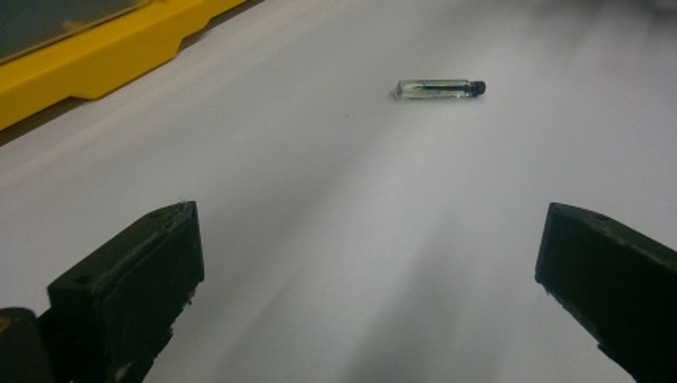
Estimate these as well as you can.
Depth to the spot at (277, 208), please. Round it.
=> 15 cm
At which pixel can you see the vial, and how far away, in centimeters?
=> (439, 90), 20 cm
how far away is the spot at (355, 182) from the camera in this shot
Round it.
=> 16 cm
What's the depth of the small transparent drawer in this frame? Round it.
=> Not in the image
